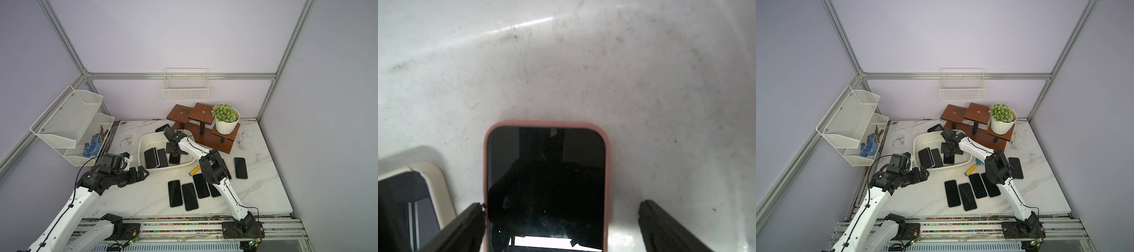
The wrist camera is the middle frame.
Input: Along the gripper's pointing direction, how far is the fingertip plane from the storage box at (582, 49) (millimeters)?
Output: The storage box at (582, 49): 37 millimeters.
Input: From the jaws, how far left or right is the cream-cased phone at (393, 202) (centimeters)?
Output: 11.2 centimeters left or so.
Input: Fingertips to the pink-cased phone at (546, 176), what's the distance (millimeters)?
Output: Roughly 21 millimeters.
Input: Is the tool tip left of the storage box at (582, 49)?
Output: Yes.
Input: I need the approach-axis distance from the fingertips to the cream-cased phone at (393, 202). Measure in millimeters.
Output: 10 millimeters more.
